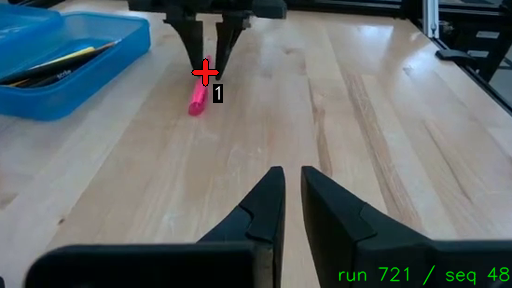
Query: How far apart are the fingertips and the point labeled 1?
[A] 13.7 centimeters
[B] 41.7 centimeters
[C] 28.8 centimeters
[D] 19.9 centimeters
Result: C
